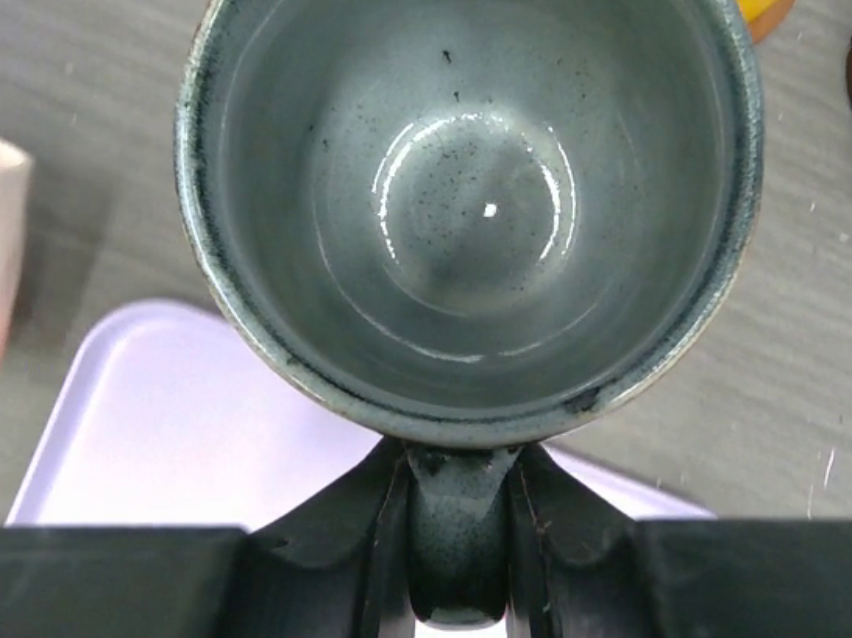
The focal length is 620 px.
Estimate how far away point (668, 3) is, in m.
0.09
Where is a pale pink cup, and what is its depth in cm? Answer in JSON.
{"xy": [3, 164], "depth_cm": 19.2}
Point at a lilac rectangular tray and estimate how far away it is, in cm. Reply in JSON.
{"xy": [173, 429], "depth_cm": 26.4}
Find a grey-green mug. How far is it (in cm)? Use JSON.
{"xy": [468, 191], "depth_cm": 12.5}
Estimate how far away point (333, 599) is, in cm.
5.7
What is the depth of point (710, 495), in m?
0.29
